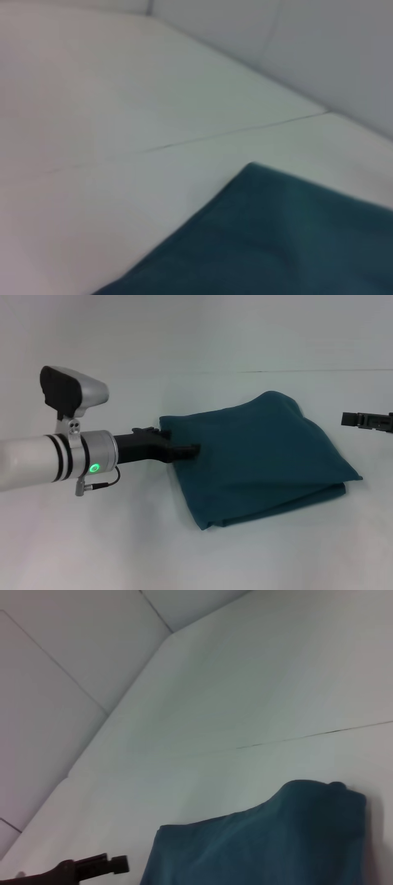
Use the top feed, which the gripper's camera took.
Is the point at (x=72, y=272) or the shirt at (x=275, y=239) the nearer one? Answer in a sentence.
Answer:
Pretty sure it's the point at (x=72, y=272).
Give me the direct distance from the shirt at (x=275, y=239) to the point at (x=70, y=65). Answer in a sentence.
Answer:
The distance is about 0.414 m.
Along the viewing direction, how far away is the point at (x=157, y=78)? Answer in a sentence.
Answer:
It's roughly 0.644 m from the lens.
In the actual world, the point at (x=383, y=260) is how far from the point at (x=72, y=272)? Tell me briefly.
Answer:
~0.283 m
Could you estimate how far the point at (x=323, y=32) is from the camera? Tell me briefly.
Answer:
0.778 m, roughly.
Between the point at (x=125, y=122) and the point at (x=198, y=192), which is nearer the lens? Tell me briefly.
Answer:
Looks like the point at (x=198, y=192).
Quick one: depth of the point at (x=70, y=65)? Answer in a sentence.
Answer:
It's roughly 0.582 m from the lens.
